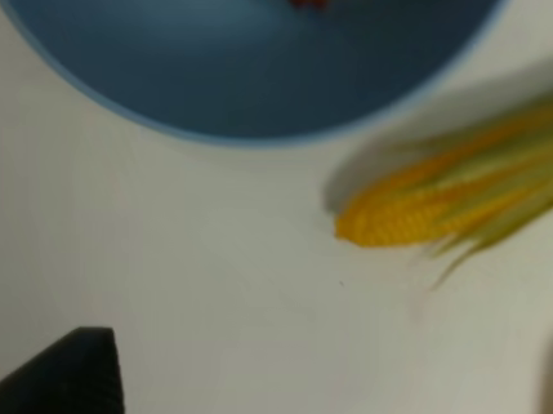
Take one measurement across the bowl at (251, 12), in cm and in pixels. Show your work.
True size: about 16.9 cm
Opposite edges: (8, 12), (494, 12)
Apparent size = 494 - 8 = 486 px
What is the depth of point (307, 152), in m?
0.368
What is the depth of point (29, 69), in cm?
35.8
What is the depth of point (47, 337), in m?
0.366
